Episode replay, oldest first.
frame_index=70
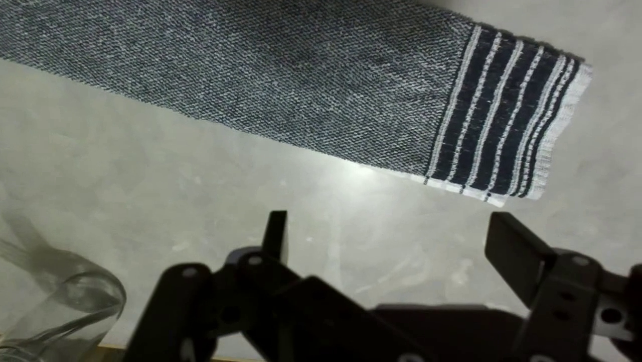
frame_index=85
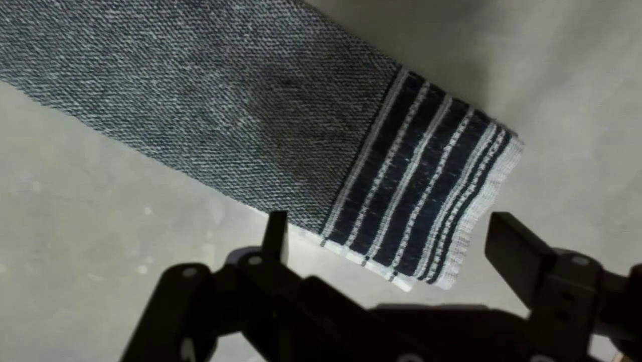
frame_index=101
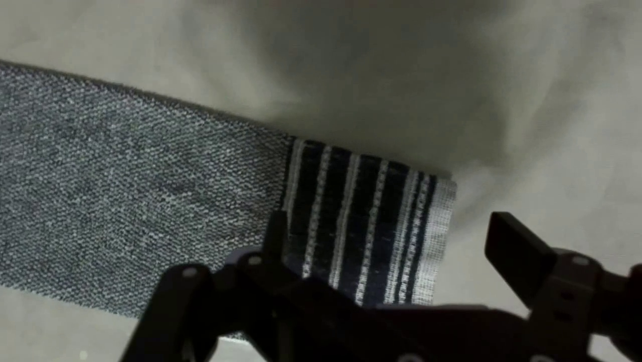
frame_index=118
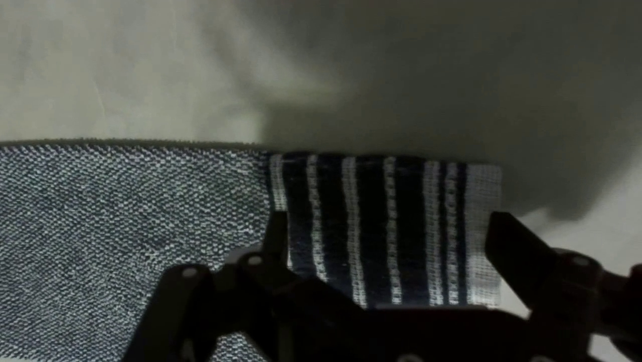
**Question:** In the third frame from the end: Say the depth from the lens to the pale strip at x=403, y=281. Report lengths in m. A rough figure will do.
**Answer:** Approximately 0.32 meters.

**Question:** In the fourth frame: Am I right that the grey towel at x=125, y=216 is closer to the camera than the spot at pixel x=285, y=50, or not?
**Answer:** No.

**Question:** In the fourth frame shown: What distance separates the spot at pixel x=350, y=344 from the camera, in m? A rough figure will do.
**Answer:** I'd estimate 0.07 meters.

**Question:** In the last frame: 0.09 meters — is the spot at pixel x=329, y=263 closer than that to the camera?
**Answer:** No.

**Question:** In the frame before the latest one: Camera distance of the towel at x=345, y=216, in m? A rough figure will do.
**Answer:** 0.25 meters, roughly.

